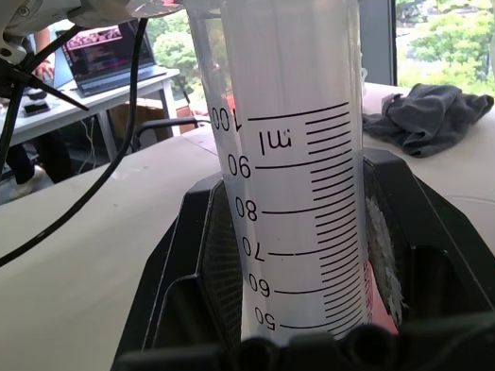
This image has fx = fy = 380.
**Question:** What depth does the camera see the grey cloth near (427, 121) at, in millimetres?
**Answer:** ~492 mm

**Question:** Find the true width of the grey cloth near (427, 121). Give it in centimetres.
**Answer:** ~15.3 cm

